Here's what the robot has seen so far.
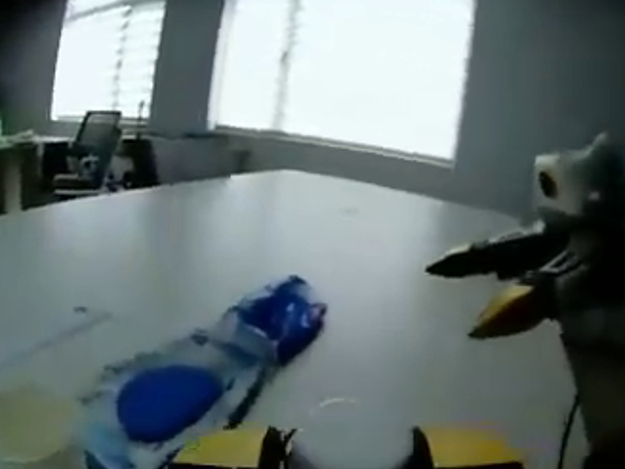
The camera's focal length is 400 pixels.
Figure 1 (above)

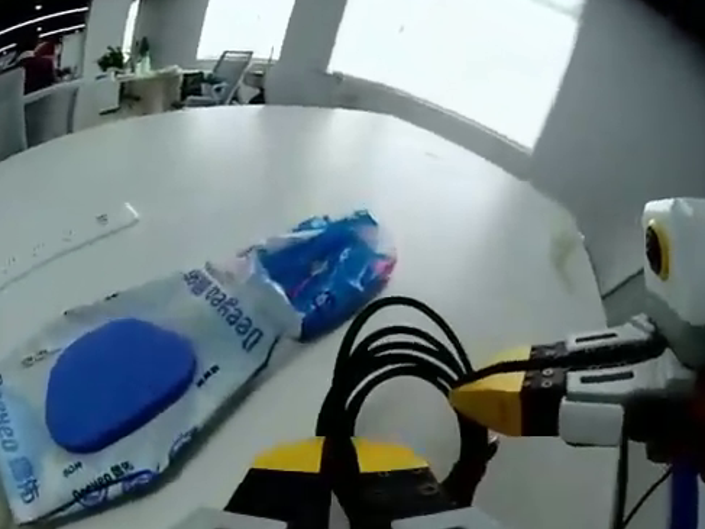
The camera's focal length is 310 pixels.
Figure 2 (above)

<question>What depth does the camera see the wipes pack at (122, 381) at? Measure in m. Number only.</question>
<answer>0.14</answer>
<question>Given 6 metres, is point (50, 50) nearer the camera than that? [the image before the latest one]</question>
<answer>yes</answer>
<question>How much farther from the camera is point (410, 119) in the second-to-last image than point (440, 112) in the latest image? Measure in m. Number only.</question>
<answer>0.38</answer>
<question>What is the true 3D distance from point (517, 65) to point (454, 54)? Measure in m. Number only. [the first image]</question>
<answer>0.36</answer>
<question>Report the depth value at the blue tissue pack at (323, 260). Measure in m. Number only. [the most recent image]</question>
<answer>0.24</answer>
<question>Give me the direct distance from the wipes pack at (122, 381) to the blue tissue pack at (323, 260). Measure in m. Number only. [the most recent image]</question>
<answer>0.17</answer>
